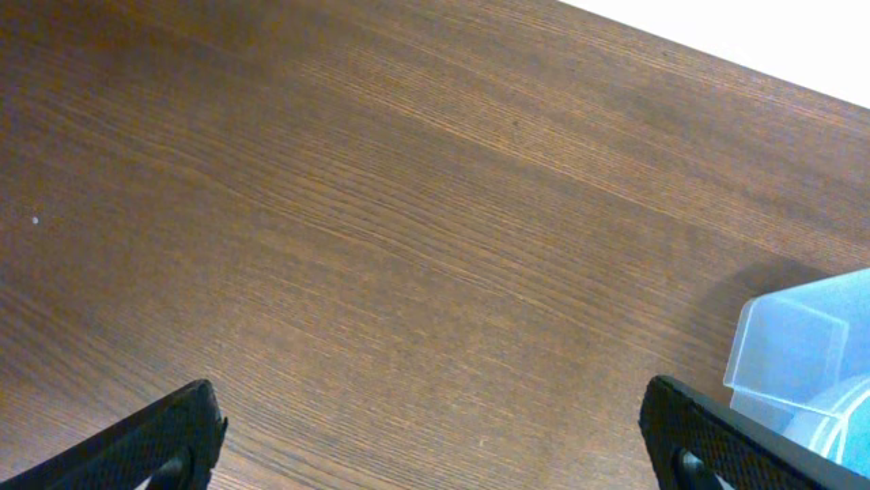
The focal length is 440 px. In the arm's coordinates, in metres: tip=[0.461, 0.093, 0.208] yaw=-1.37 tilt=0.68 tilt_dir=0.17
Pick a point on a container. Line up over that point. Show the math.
Container: at (798, 362)
Where the gripper would land: (426, 365)
Offset right in the image ~ 0.260 m
Offset up in the image ~ 0.002 m
Image right, in the arm's axes = (cos(yaw), sin(yaw)) = (cos(-1.37), sin(-1.37)) = (0.199, -0.980)
Image up, in the arm's axes = (-sin(yaw), cos(yaw)) = (0.980, 0.199)
Move = offset right * image right + offset up * image up = 0.260 * (0.199, -0.980) + 0.002 * (0.980, 0.199) = (0.054, -0.254) m
New position = tip + move = (0.461, 0.093) + (0.054, -0.254) = (0.515, -0.161) m
Length of the move = sqrt(0.054**2 + (-0.254)**2) = 0.260 m
Lined up to begin with (within 0.02 m)? 0.260 >= 0.02, so no
